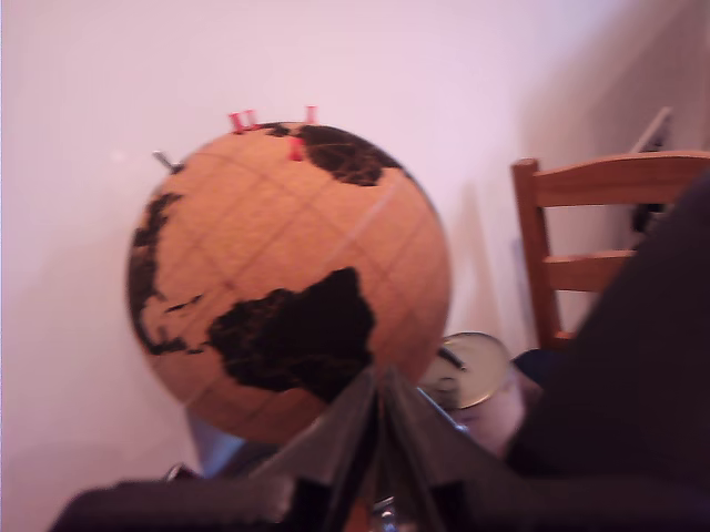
1. Can you tell how far the point at (347, 405) is from the camera? Use a full sentence.
The distance between the lens and the point at (347, 405) is 4.2 in.
2. Can you tell how far the point at (489, 439) is from the camera? Use a full sentence.
The distance between the lens and the point at (489, 439) is 19.0 in.
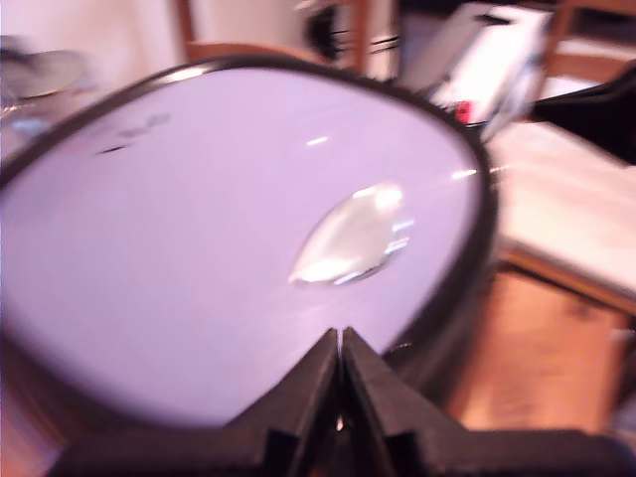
3. Can you tell how far the point at (422, 410) is from the camera? Use a full sentence.
The distance between the lens and the point at (422, 410) is 3.3 in.
4. Can you tell how far the point at (301, 440) is from the camera? Use a full sentence.
The distance between the lens and the point at (301, 440) is 3.0 in.
